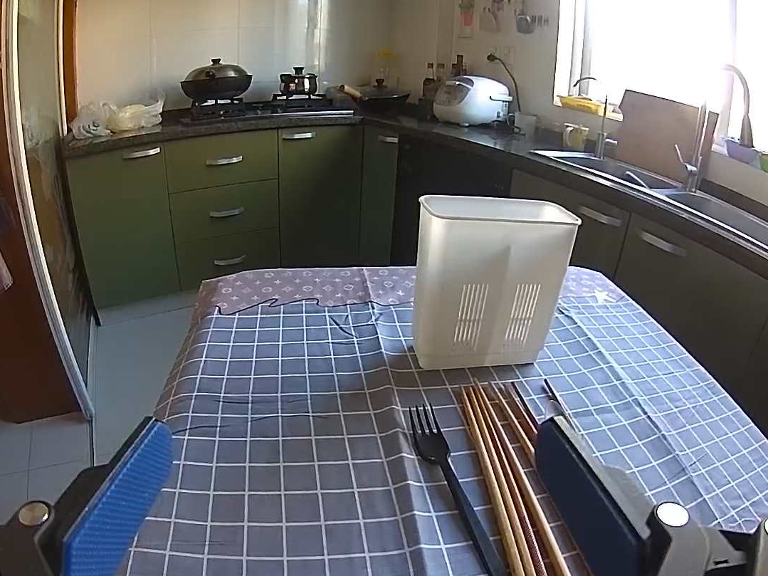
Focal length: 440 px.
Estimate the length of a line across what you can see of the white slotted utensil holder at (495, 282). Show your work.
Real size: about 16.6 cm
Opposite edges: (490, 366), (500, 198)
Size in the image = sqrt((500 - 490)^2 + (366 - 198)^2) = 168 px
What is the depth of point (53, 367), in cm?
111.8
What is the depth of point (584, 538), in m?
0.074
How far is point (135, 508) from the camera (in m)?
0.085
